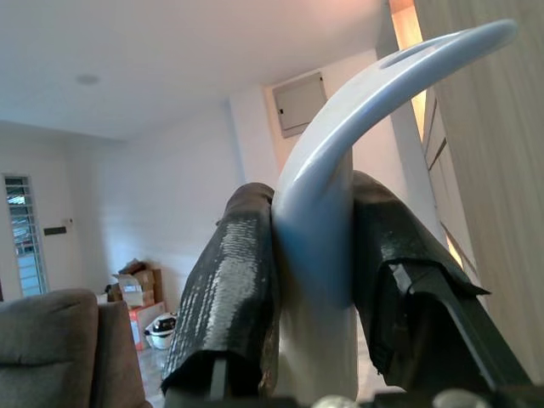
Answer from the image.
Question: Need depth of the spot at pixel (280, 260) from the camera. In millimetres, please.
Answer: 73

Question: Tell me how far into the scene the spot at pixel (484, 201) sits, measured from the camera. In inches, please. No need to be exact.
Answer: 31

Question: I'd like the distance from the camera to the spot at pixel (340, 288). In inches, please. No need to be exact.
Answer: 3

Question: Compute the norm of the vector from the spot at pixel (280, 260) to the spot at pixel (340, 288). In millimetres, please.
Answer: 15

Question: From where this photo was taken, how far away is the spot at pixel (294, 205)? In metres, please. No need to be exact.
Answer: 0.07

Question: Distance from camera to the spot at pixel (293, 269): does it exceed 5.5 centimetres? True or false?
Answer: true

